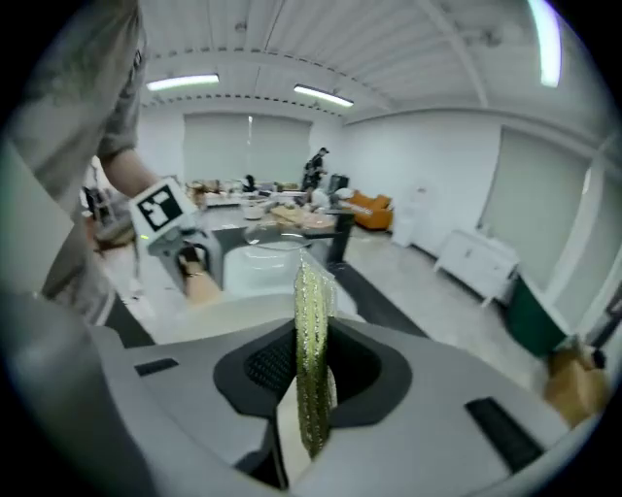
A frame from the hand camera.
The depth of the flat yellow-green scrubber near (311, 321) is 8 centimeters.
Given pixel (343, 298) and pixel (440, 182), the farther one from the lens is pixel (440, 182).
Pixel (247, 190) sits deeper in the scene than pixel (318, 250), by 333 centimeters.
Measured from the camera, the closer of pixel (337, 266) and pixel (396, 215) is pixel (337, 266).
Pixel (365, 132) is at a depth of 324 centimeters.
